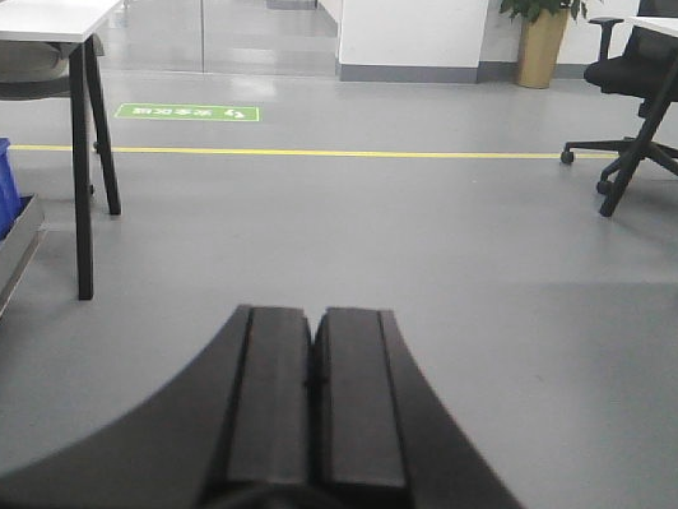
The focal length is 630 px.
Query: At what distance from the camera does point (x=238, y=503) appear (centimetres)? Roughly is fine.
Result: 7 cm
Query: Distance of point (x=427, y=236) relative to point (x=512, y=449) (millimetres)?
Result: 986 mm
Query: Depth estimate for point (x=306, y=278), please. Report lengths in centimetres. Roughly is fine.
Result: 192 cm
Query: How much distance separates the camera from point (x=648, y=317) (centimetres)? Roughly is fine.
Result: 189 cm
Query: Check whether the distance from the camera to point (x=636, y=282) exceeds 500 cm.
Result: no
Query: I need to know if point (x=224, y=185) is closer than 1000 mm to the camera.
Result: no
